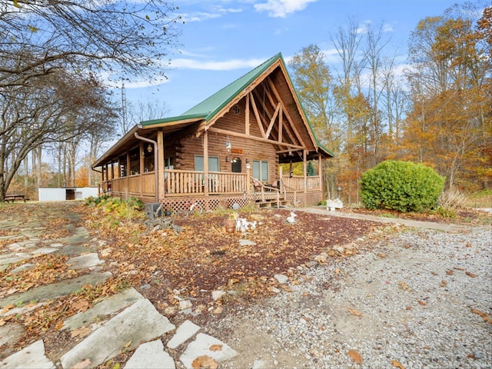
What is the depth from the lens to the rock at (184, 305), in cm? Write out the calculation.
Opposite edges: (178, 305), (192, 305)
Real size parallel to the image plane ≈ 16.1 cm
Size in the image = 192 - 178 = 14 px
Focal length ≈ 220 px
Depth = focal length * real size / size in the image = 220 * 16.1 / 14 = 253.0 cm
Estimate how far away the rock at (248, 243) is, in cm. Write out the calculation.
Opposite edges: (239, 242), (255, 242)
Real size parallel to the image plane ≈ 34.4 cm
Size in the image = 255 - 239 = 16 px
Depth = focal length * real size / size in the image = 220 * 34.4 / 16 = 473.0 cm
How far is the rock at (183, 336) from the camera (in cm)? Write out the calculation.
Opposite edges: (194, 323), (169, 348)
Real size parallel to the image plane ≈ 33.8 cm
Size in the image = sqrt((194 - 169)^2 + (348 - 323)^2) = 35 px
Depth = focal length * real size / size in the image = 220 * 33.8 / 35 = 212.5 cm
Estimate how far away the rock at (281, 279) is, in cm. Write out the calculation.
Opposite edges: (274, 277), (288, 277)
Real size parallel to the image plane ≈ 20.8 cm
Size in the image = 288 - 274 = 14 px
Depth = focal length * real size / size in the image = 220 * 20.8 / 14 = 326.9 cm
